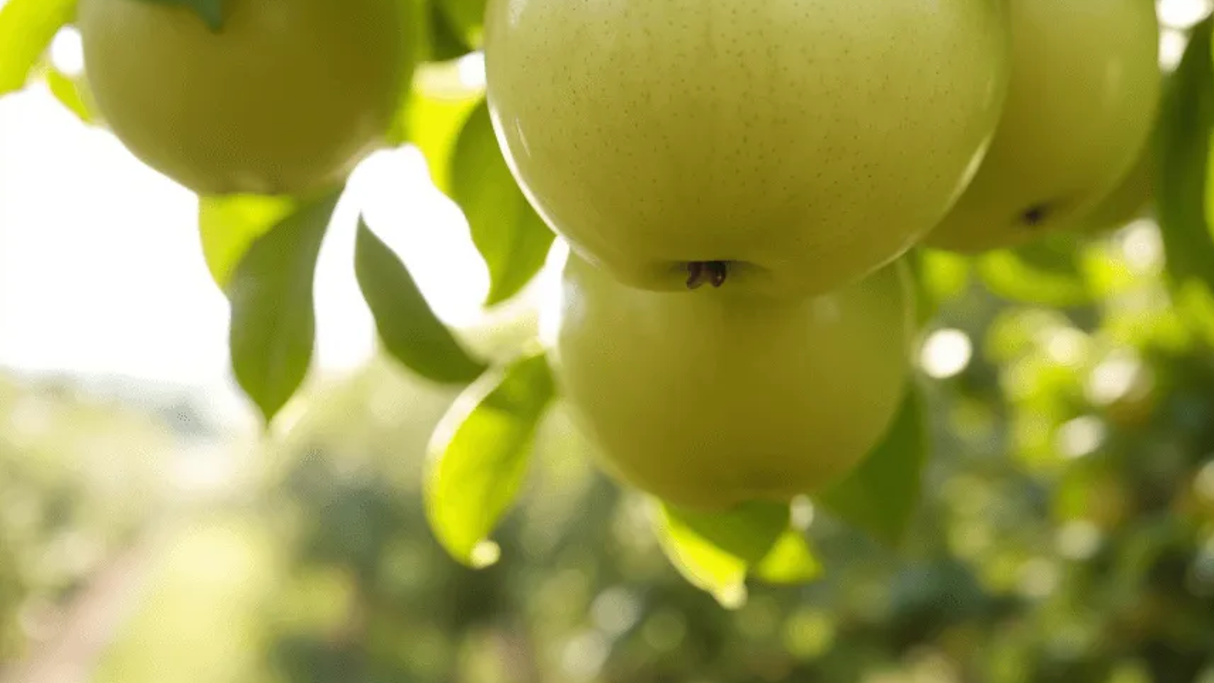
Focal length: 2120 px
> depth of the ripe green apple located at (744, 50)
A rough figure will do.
308 mm
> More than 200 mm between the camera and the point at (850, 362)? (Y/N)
Y
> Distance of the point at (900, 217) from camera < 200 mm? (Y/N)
N
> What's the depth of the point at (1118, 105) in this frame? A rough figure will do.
374 mm
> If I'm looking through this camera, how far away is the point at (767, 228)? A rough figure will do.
319 mm
